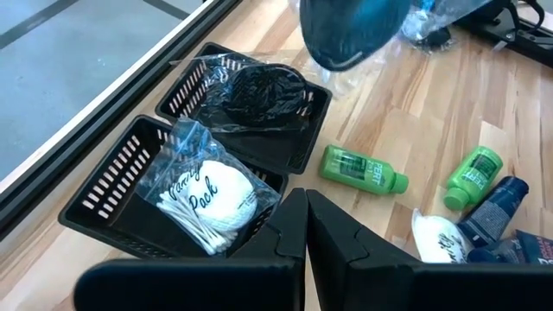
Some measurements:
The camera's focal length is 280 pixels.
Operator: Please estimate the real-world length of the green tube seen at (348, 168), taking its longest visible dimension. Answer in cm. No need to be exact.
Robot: 10 centimetres
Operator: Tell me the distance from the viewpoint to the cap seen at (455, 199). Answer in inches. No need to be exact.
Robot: 13 inches
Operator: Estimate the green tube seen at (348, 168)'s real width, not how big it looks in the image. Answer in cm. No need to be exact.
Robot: 4 centimetres
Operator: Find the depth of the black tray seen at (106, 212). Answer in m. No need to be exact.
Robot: 0.25 metres
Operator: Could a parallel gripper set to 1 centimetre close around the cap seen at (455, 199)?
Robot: Nope
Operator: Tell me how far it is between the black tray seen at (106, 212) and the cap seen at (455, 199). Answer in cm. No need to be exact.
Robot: 37 centimetres
